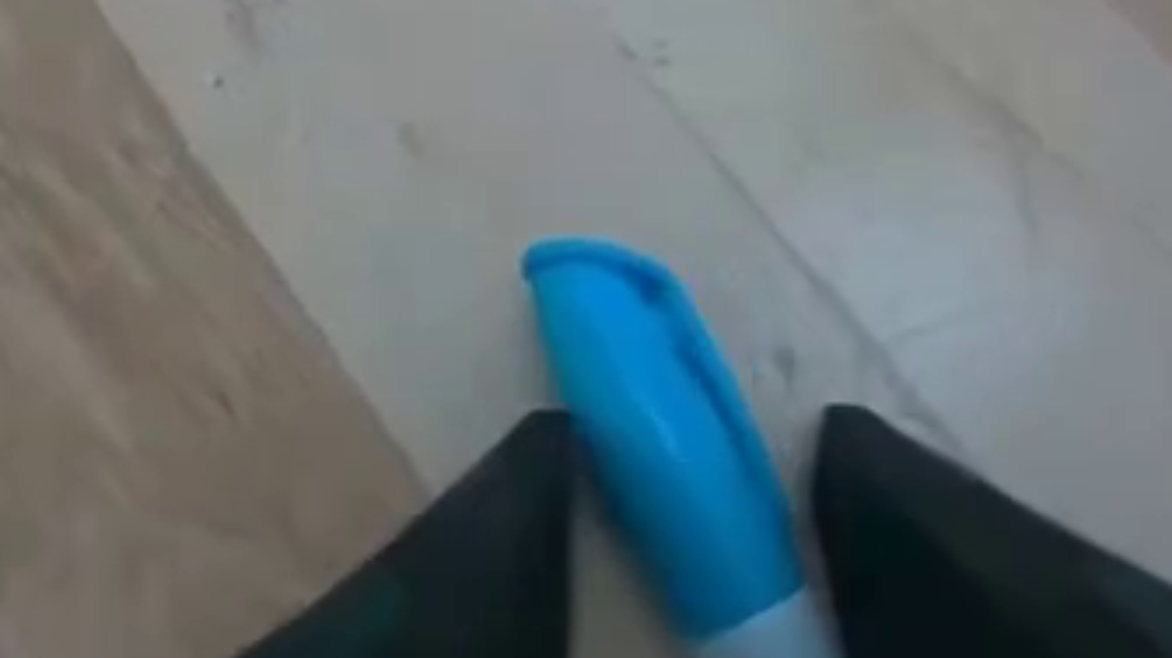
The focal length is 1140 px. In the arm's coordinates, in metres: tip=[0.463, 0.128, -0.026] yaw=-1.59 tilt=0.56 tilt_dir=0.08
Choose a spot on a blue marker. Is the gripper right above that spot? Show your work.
Blue marker: pixel (669, 453)
Spot straight below the gripper: (697, 446)
Gap right in the image ~ -0.002 m
Gap up in the image ~ -0.001 m
Image right, in the arm's axes = (cos(yaw), sin(yaw)) = (cos(-1.59), sin(-1.59)) = (-0.019, -1.000)
Image up, in the arm's axes = (-sin(yaw), cos(yaw)) = (1.000, -0.019)
Move = gap right * image right + gap up * image up = -0.002 * (-0.019, -1.000) + (-0.001) * (1.000, -0.019) = (-0.001, 0.002) m
Target = tip + move = (0.463, 0.128) + (-0.001, 0.002) = (0.462, 0.130) m
Distance to move = sqrt((-0.001)**2 + 0.002**2) = 0.002 m
Lined up (within 0.02 m)? 0.002 < 0.02, so yes
